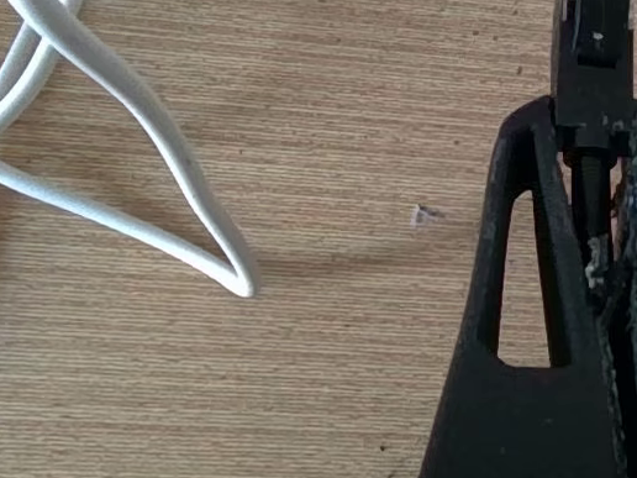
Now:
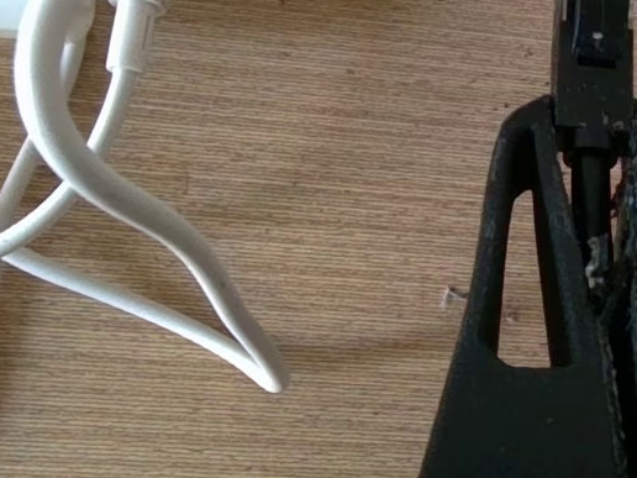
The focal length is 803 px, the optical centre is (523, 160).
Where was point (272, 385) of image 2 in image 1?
[247, 298]
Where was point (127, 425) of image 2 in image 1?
[105, 336]
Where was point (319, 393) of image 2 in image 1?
[291, 306]
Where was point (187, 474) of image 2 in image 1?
[163, 383]
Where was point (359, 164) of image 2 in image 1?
[331, 89]
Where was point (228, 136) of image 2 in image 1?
[203, 61]
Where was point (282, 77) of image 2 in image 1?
[255, 5]
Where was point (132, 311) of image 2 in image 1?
[109, 224]
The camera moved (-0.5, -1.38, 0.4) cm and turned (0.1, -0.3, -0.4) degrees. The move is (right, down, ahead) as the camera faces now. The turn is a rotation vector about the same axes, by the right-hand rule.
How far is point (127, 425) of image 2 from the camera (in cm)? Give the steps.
In image 1: (105, 336)
Lens distortion: small
Without the rotation = (105, 336) rotated by (-0.1, 0.3, 0.4) degrees = (109, 334)
Parallax in y = 334 − 425 = -91 px
Pixels from centre = 334 − 160 = 174 px
Depth = (focal length × move down − pixels from centre × move ahead) / parallax = (803 × (-1.38) − 174 × 0.4) / (-91) = (-1108.14 − 69.6) / (-91) = -1177.74 / (-91) = 12.9 cm
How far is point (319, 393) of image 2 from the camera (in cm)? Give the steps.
In image 1: (291, 306)
Lens distortion: small
Without the rotation = (291, 306) rotated by (-0.1, 0.3, 0.4) degrees = (294, 306)
Parallax in y = 306 − 393 = -87 px
Pixels from centre = 306 − 160 = 146 px
Depth = (focal length × move down − pixels from centre × move ahead) / parallax = (803 × (-1.38) − 146 × 0.4) / (-87) = (-1108.14 − 58.4) / (-87) = -1166.54 / (-87) = 13.4 cm
